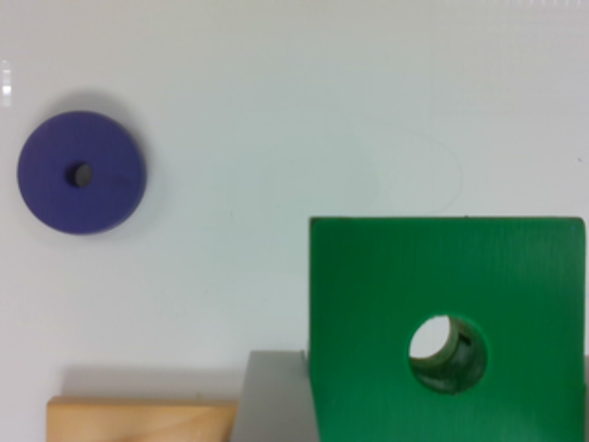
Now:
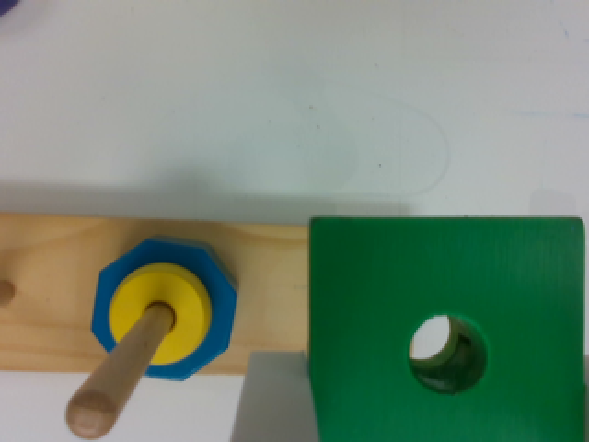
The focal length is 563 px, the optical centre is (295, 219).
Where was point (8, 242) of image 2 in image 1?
[126, 429]
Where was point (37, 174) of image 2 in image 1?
[147, 360]
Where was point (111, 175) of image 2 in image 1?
[211, 360]
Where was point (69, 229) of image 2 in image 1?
[178, 416]
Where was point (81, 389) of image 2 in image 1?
out of view
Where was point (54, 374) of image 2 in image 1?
out of view
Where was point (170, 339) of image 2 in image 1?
out of view
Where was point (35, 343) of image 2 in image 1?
out of view
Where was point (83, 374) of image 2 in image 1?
out of view
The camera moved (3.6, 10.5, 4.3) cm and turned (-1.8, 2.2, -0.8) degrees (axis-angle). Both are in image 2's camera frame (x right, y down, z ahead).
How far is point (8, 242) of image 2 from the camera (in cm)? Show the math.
Same point in image 1: (126, 429)
Lens distortion: small
With the camera's turn undone = (126, 429) rotated by (1.8, -2.2, 0.8) degrees = (101, 409)
Disparity in y = 409 − 242 = 167 px
Pixels from centre = 409 − 219 = 190 px
Depth = (focal length × move down − pixels from centre × move ahead) / disparity = (563 × 10.5 − 190 × 4.3) / 167 = (5911.5 − 817) / 167 = 5094.5 / 167 = 30.5 cm
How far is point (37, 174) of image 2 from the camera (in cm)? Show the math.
Same point in image 1: (147, 360)
Lens distortion: small
With the camera's turn undone = (147, 360) rotated by (1.8, -2.2, 0.8) degrees = (123, 341)
Disparity in y = 341 − 174 = 167 px
Pixels from centre = 341 − 219 = 122 px
Depth = (focal length × move down − pixels from centre × move ahead) / disparity = (563 × 10.5 − 122 × 4.3) / 167 = (5911.5 − 524.6) / 167 = 5386.9 / 167 = 32.3 cm
